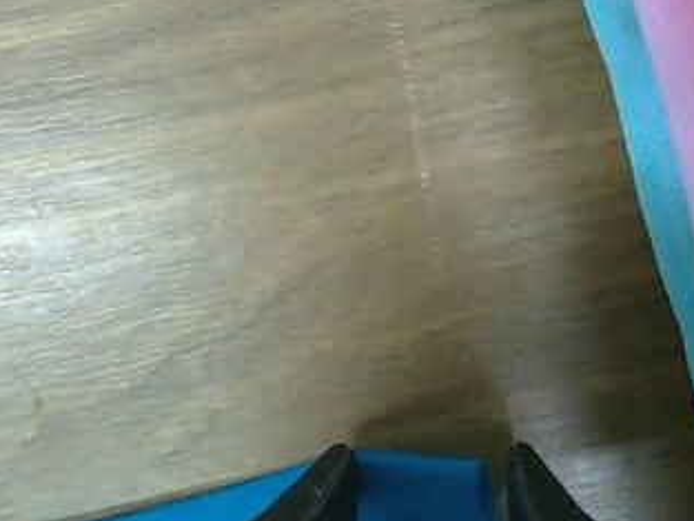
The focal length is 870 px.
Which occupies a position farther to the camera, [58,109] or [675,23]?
[58,109]

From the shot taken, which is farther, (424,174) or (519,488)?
(424,174)

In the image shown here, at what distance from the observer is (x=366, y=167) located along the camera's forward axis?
0.477 ft

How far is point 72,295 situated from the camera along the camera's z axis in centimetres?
15.1

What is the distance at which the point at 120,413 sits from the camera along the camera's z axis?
154 millimetres

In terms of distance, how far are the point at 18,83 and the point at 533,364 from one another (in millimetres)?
95

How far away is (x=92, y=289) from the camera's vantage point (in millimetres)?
151

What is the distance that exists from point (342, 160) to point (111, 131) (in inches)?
1.45

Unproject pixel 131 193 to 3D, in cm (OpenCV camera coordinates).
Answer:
(-3.4, -1.0, 14.8)

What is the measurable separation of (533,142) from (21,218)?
84 millimetres

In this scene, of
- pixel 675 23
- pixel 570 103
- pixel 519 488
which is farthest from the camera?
pixel 570 103

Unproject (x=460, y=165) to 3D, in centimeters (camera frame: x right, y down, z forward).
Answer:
(1.9, -1.5, 14.4)

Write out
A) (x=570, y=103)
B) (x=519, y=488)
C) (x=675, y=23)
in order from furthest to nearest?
1. (x=570, y=103)
2. (x=519, y=488)
3. (x=675, y=23)

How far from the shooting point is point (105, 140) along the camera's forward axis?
148mm

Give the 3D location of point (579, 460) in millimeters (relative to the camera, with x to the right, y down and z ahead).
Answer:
(42, 36, 150)

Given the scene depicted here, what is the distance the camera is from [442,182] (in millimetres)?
145

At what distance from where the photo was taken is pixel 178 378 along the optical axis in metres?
0.152

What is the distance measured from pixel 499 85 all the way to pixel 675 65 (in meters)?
0.062

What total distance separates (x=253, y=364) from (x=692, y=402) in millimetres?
77

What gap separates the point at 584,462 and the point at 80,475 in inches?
3.49

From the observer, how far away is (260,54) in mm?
144

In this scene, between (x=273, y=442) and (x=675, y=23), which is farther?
(x=273, y=442)

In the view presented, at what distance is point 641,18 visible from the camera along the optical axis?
87 mm
